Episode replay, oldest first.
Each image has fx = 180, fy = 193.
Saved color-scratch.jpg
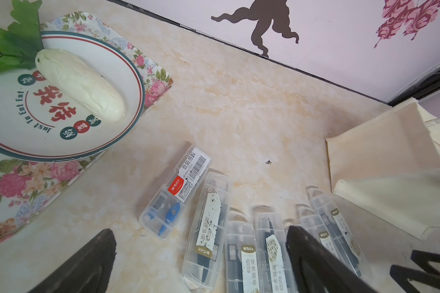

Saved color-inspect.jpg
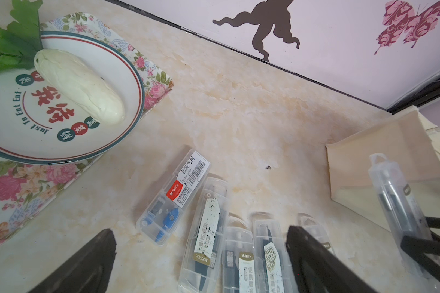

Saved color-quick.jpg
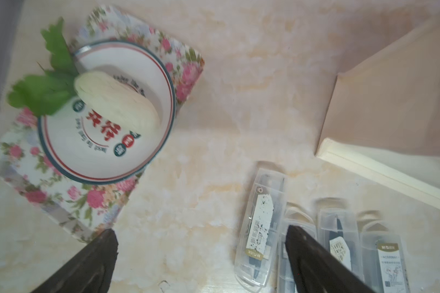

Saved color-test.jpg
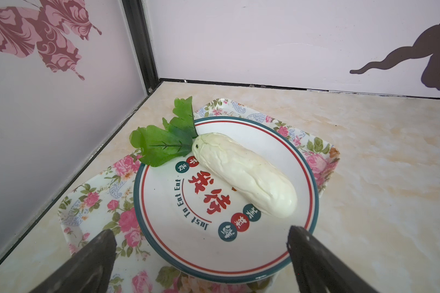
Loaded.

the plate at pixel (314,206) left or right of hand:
right
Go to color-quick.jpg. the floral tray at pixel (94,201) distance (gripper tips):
22.4 cm
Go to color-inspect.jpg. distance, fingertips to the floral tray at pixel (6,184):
22.6 cm
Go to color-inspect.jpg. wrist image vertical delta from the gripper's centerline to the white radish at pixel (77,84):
4.2 cm up
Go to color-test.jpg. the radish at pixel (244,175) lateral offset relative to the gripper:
4.4 cm to the right
